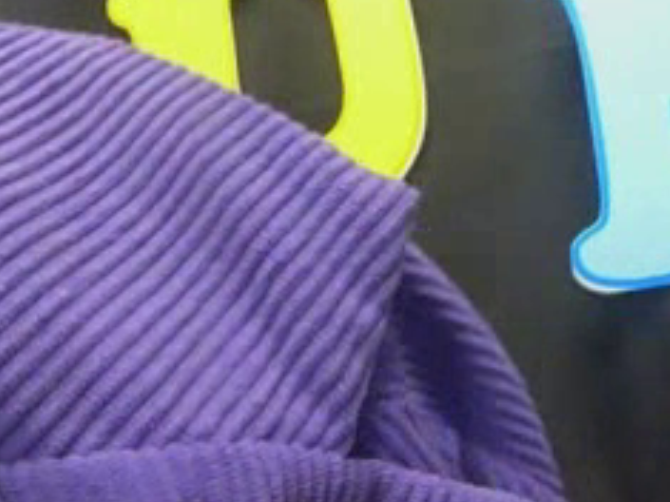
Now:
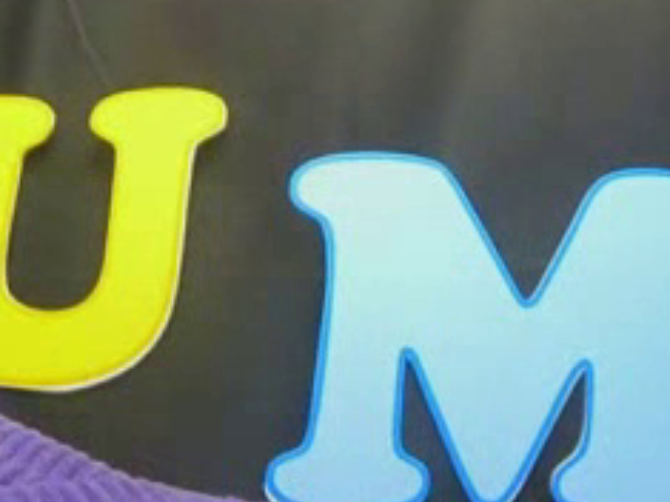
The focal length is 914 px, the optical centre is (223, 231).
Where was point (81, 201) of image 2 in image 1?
[301, 28]
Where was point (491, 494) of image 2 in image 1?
out of view
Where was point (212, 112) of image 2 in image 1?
out of view
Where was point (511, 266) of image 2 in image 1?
out of view
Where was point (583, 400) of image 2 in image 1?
out of view
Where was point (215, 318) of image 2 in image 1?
[476, 106]
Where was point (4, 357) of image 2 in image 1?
hidden
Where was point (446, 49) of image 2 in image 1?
out of view
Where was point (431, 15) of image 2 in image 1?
out of view
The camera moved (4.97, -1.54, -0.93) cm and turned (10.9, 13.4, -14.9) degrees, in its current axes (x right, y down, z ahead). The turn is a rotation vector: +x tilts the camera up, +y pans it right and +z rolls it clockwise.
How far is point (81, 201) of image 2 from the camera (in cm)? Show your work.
Same point in image 1: (301, 28)
Lens distortion: too large to triangulate
Estimated depth ~ 83.6 cm
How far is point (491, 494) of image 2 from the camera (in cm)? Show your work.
Same point in image 1: out of view, so can't triangulate
Estimated depth ~ 62.5 cm
